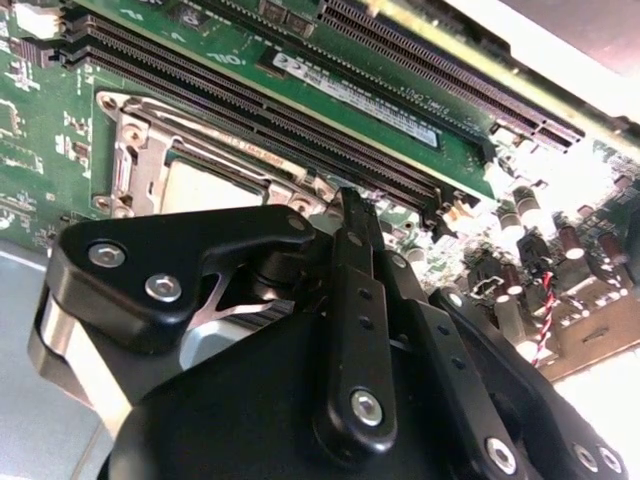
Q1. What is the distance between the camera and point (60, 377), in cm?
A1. 7.7 cm

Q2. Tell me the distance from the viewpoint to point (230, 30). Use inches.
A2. 4.4 in

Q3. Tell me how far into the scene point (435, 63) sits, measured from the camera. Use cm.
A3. 11.2 cm

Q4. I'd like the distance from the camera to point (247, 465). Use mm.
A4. 55 mm

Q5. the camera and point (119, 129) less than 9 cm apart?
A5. Nope

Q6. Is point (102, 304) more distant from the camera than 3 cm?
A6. Yep

